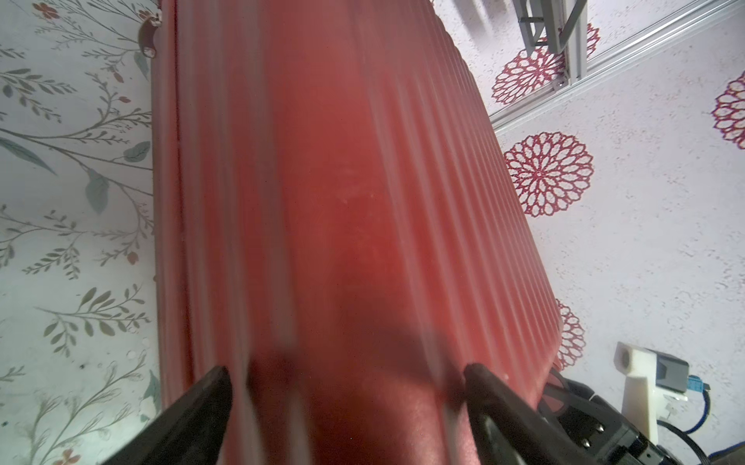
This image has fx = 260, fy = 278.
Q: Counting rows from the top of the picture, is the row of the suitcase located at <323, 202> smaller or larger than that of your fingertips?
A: The row number is smaller for the suitcase located at <323, 202>.
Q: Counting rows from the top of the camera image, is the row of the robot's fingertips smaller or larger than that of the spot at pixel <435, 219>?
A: The row number is larger for the robot's fingertips.
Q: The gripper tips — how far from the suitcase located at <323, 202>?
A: Looks like 6.1 cm.
